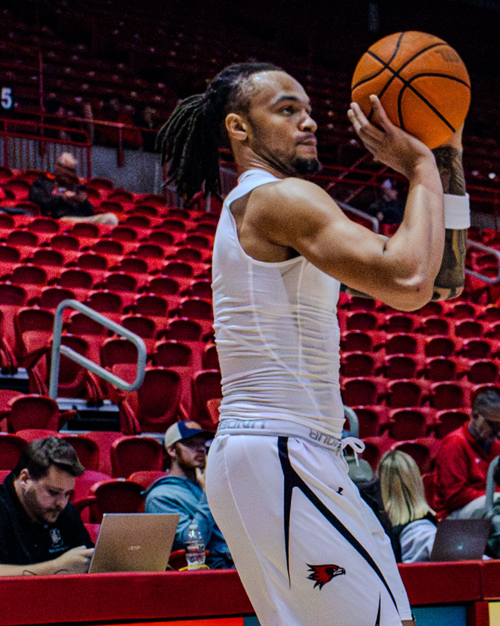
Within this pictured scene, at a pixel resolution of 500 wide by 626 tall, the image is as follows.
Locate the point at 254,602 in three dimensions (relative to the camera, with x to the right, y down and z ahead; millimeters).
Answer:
(8, 508, 2517)

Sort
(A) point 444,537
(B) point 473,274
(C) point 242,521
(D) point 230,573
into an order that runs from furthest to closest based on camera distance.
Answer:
(B) point 473,274, (A) point 444,537, (D) point 230,573, (C) point 242,521

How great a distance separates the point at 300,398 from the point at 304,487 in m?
0.16

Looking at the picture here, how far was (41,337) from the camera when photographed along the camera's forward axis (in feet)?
30.5

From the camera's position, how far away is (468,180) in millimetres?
20581

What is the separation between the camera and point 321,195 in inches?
98.0

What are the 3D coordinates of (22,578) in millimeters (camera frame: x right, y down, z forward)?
(-625, 728, 3959)

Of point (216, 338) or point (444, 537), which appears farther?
point (444, 537)

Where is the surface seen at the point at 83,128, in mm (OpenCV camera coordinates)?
(-1986, -2189, 17609)

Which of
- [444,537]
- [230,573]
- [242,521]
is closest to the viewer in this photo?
[242,521]

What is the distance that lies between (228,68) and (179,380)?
616cm

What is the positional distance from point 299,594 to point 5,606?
1743mm

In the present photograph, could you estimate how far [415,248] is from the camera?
2.37m

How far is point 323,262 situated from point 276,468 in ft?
1.17

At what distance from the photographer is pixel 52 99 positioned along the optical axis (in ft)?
55.6

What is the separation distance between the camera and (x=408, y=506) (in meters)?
5.95

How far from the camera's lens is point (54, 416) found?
776 centimetres

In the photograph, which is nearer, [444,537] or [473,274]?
[444,537]

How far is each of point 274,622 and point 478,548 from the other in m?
2.77

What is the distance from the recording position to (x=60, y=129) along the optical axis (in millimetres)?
16821

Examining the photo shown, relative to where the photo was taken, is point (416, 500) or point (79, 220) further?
point (79, 220)

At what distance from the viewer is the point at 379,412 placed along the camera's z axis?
30.9 feet

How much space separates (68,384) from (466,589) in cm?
470
